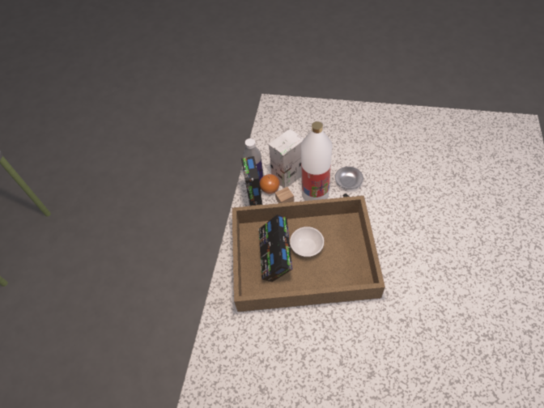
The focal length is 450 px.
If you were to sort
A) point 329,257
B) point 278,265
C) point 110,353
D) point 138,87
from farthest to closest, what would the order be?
point 138,87 > point 110,353 > point 329,257 > point 278,265

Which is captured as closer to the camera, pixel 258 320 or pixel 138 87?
pixel 258 320

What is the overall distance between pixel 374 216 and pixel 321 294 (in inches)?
13.52

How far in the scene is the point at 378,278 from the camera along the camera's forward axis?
1.19m

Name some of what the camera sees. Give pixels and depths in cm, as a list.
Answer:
- bowl (349, 177): 147.8 cm
- bottle (316, 163): 126.4 cm
- box (286, 158): 135.5 cm

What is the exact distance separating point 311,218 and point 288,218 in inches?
2.79

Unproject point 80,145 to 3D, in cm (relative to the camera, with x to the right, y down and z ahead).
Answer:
(-105.3, -32.3, 250.3)

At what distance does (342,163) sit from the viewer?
152.0cm

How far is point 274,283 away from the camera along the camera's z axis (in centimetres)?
128.0

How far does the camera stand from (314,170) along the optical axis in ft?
4.23

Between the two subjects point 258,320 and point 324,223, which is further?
point 324,223

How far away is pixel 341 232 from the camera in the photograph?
136.1 centimetres

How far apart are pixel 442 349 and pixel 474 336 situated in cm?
9.6

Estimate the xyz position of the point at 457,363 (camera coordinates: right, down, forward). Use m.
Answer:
(0.471, 0.403, 1.126)

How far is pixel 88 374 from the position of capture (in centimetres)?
178.6

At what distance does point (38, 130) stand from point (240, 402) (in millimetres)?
2139

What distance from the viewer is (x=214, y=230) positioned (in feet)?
6.99

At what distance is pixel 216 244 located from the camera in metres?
2.09
